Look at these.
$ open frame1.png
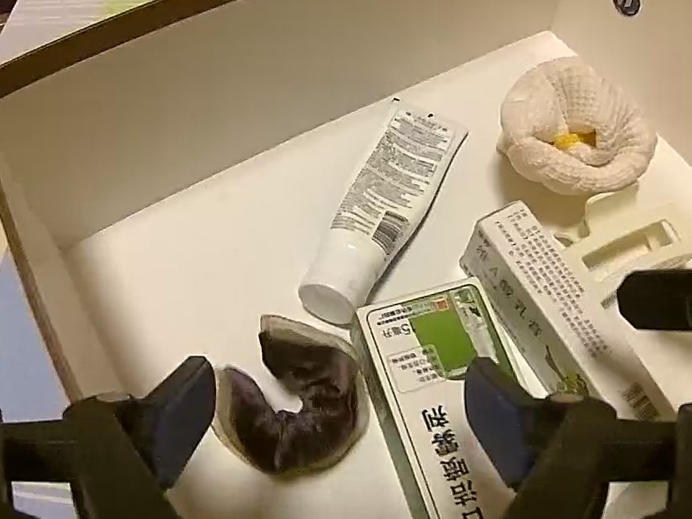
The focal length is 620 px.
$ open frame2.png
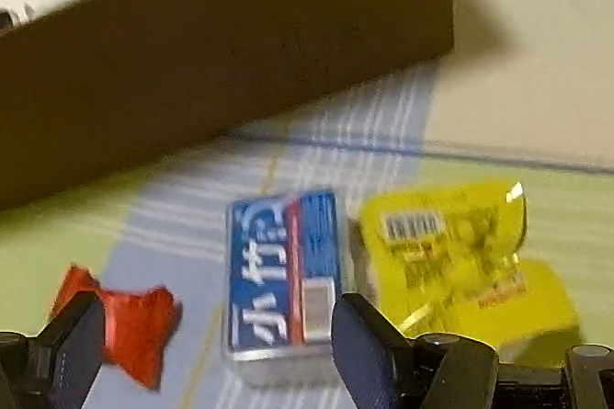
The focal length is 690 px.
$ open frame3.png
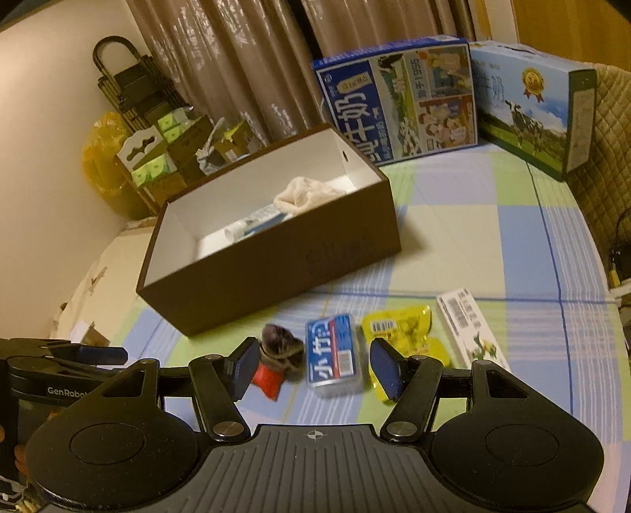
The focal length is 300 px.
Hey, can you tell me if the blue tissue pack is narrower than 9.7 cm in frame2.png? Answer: yes
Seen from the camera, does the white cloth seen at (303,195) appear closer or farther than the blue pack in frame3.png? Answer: farther
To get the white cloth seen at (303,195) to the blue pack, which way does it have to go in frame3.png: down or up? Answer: down
